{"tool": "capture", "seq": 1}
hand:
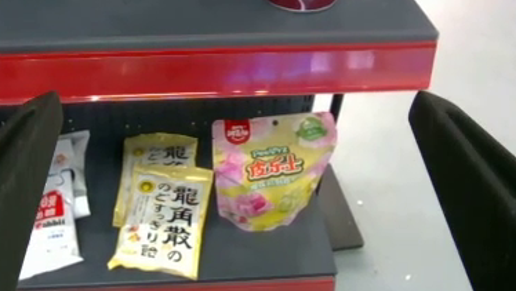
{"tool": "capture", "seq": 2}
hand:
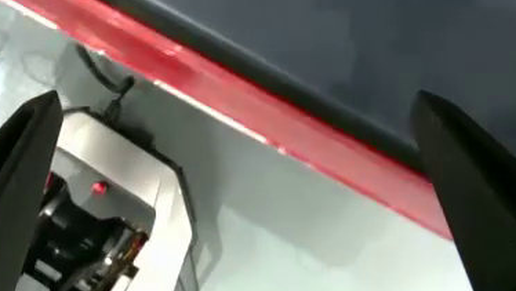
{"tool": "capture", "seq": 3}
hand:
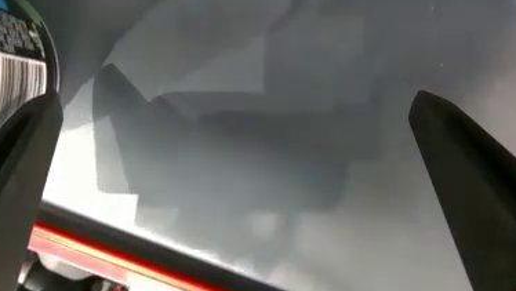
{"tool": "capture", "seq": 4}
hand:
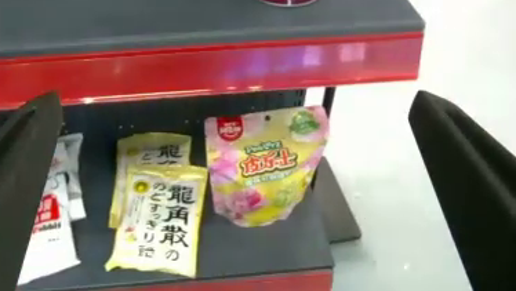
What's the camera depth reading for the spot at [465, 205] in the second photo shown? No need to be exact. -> 0.11m
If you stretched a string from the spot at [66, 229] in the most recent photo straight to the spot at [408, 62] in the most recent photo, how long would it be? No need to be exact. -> 0.55m
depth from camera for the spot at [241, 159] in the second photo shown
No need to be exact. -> 1.01m
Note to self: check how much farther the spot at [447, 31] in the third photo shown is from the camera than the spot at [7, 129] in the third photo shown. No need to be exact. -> 0.07m
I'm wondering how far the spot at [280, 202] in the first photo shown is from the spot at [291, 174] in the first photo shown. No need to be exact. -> 0.06m
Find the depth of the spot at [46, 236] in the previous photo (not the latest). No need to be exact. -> 0.15m
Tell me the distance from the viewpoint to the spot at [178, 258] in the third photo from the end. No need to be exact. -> 0.93m
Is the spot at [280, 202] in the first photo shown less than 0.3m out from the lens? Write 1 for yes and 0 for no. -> 0
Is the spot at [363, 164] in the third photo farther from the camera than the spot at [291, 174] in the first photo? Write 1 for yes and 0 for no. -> 0
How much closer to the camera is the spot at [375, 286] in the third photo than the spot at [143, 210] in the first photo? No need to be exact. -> 0.55m
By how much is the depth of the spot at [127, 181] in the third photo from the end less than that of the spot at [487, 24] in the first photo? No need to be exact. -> 1.40m
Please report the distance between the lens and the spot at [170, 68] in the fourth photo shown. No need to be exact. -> 0.35m
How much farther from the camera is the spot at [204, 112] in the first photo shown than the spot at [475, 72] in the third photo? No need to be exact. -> 0.65m
